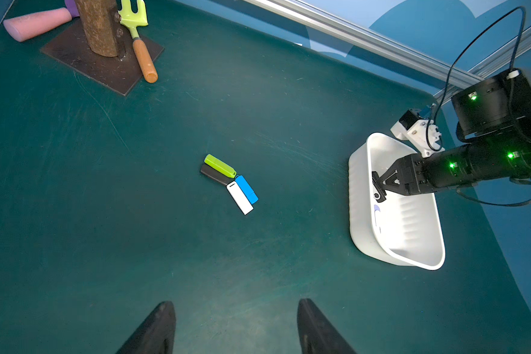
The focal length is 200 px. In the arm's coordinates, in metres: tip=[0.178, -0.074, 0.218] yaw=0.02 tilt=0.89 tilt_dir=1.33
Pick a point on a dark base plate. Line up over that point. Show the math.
Dark base plate: pixel (102, 67)
Going straight down, the gripper lands at: (193, 277)
Offset right in the image ≈ -0.177 m
Offset up in the image ≈ 0.310 m
Image right, in the arm's axes = (cos(yaw), sin(yaw)) = (cos(0.02), sin(0.02)) = (1.000, 0.020)
Image up, in the arm's axes = (-sin(yaw), cos(yaw)) = (-0.020, 1.000)
Move = offset right · image right + offset up · image up = -0.177 · (1.000, 0.020) + 0.310 · (-0.020, 1.000) = (-0.183, 0.306) m
Goal = tip + move = (0.178, -0.074) + (-0.183, 0.306) = (-0.005, 0.232) m
Distance to move = √((-0.183)² + 0.306²) = 0.357 m
Lined up already (within 0.02 m)? 0.357 ≥ 0.02, so no
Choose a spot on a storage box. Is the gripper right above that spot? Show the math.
Storage box: pixel (358, 211)
Going straight down, the gripper lands at: (193, 277)
Offset right in the image ≈ 0.277 m
Offset up in the image ≈ 0.097 m
Image right, in the arm's axes = (cos(yaw), sin(yaw)) = (cos(0.02), sin(0.02)) = (1.000, 0.020)
Image up, in the arm's axes = (-sin(yaw), cos(yaw)) = (-0.020, 1.000)
Move = offset right · image right + offset up · image up = 0.277 · (1.000, 0.020) + 0.097 · (-0.020, 1.000) = (0.275, 0.103) m
Goal = tip + move = (0.178, -0.074) + (0.275, 0.103) = (0.453, 0.029) m
Distance to move = √(0.275² + 0.103²) = 0.294 m
Lined up (within 0.02 m)? 0.294 ≥ 0.02, so no
